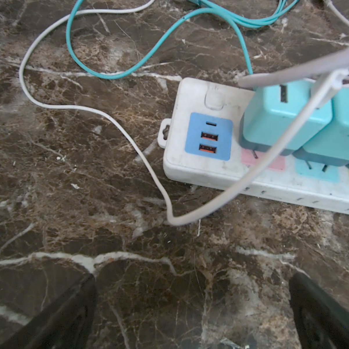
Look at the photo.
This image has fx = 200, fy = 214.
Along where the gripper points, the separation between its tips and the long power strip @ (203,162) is 68 millimeters.
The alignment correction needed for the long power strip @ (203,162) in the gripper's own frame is 9 millimeters to the right and 31 millimeters up.
